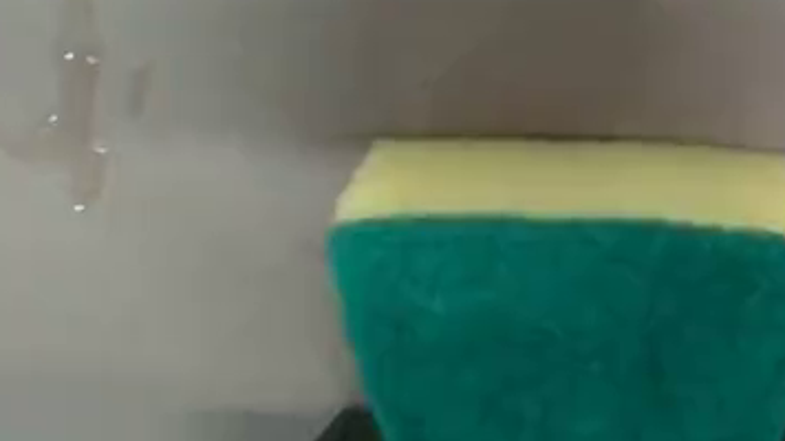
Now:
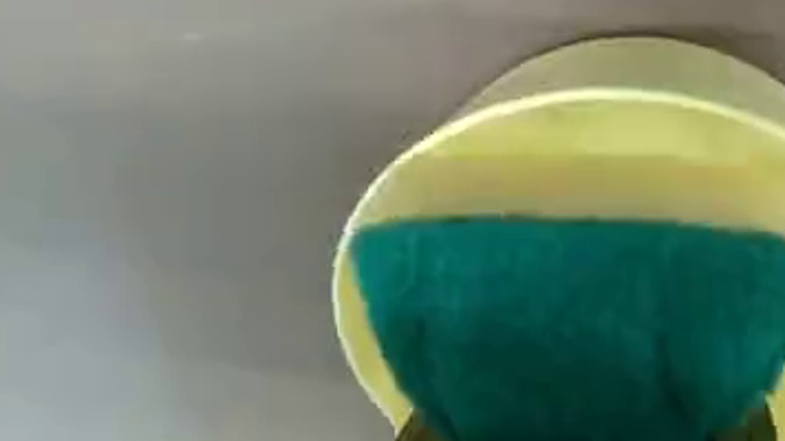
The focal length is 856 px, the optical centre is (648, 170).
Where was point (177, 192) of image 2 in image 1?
out of view
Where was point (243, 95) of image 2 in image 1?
out of view
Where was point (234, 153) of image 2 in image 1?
out of view
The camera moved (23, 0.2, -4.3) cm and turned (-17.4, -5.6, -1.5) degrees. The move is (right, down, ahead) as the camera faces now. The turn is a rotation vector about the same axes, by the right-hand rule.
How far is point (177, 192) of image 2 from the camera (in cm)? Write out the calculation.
Match in image 1: out of view, so can't triangulate
Estimated depth: about 20.8 cm
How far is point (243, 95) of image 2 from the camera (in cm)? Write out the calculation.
Match in image 1: out of view, so can't triangulate
Estimated depth: about 19.1 cm
